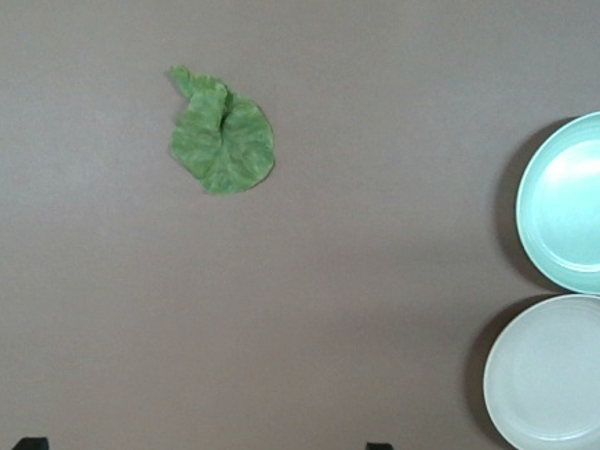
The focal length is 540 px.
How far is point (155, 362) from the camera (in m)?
0.627
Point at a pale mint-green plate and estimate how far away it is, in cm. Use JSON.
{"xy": [597, 199], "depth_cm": 58.7}
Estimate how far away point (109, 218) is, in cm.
60.4
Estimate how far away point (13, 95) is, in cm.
58.5
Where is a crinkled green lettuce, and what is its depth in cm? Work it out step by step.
Position in the image: (224, 137)
Opposite edges: (222, 83), (222, 193)
Apparent size = 193 - 83 = 110 px
Real size: about 11.7 cm
Distance = focal length * real size / apparent size = 540 * 11.7 / 110 = 57.4 cm
